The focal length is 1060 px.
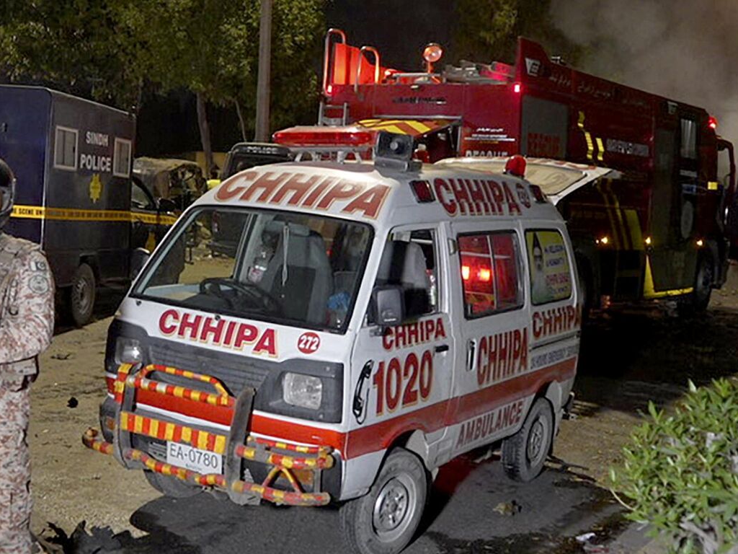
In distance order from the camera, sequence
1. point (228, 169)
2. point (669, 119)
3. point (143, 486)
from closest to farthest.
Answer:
1. point (143, 486)
2. point (228, 169)
3. point (669, 119)

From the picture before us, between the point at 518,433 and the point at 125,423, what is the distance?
8.72 feet

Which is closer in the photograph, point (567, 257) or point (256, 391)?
point (256, 391)

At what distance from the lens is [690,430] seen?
13.0ft

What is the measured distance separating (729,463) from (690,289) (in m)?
12.5

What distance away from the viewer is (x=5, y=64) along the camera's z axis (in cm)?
2807

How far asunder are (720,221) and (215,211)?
12704 mm

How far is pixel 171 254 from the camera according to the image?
19.1 feet

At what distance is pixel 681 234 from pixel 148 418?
11.5m

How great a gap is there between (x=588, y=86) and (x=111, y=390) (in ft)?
28.4

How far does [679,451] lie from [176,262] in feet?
10.0

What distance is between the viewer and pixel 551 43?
34.1m

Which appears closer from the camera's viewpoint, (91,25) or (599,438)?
(599,438)

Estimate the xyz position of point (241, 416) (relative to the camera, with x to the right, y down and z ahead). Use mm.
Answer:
(-587, 639, 4839)

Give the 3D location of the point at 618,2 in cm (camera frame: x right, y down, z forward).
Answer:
(710, -782, 3083)

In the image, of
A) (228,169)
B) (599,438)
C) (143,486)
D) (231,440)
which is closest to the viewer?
(231,440)

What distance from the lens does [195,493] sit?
6075 mm

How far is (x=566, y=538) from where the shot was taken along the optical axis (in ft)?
19.7

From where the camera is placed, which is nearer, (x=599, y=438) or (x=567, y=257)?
(x=567, y=257)

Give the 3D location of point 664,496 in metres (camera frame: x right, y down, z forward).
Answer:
(1.05, 0.78, 3.85)

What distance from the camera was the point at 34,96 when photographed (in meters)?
11.0

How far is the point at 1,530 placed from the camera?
13.0 ft

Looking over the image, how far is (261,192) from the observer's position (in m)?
5.72
